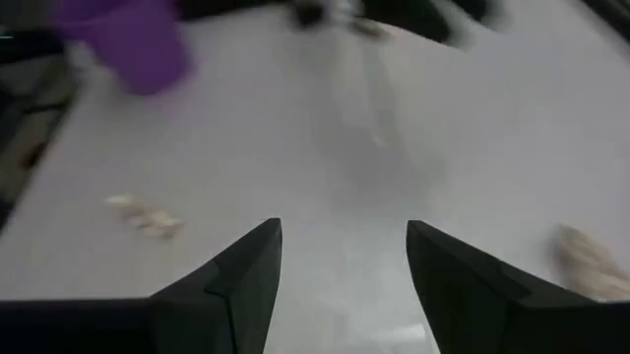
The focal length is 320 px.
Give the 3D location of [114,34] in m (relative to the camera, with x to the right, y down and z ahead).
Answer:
(-0.233, -0.166, 0.367)

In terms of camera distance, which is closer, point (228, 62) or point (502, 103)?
point (502, 103)

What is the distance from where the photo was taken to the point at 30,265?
320 millimetres

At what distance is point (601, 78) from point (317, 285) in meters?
0.351

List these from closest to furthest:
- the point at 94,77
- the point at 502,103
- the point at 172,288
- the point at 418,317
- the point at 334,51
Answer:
the point at 172,288 < the point at 418,317 < the point at 502,103 < the point at 334,51 < the point at 94,77

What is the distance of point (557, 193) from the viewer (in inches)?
10.46

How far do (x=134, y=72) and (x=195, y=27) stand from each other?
0.171 metres

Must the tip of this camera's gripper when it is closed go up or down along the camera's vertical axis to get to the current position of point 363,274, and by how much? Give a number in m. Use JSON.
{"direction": "down", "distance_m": 0.059}

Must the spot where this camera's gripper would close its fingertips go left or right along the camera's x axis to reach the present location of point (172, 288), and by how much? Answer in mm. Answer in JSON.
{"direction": "left", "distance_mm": 38}

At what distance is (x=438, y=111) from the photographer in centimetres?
33.7

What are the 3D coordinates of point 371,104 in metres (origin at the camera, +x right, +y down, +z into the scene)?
(0.063, -0.083, 0.361)

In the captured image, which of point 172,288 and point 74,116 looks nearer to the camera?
point 172,288

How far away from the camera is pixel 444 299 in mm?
81

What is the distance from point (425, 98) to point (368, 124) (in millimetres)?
71

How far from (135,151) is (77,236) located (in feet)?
0.370

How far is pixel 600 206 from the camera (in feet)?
0.829

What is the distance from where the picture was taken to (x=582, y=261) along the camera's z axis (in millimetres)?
227

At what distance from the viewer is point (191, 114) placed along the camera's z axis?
16.06 inches

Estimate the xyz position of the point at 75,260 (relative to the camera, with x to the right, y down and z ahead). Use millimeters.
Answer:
(-238, 81, 314)

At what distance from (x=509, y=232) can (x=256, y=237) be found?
240 mm

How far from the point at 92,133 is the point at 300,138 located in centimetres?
29.0

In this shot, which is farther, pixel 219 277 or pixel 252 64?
pixel 252 64

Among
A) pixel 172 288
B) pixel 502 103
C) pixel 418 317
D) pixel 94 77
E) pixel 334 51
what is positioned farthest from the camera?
pixel 94 77

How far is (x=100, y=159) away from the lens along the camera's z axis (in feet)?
1.279

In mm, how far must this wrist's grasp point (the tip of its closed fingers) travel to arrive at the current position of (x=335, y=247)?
171

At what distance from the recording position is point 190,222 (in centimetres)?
31.6

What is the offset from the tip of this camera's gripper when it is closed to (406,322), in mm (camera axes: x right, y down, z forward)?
(55, 87, 124)
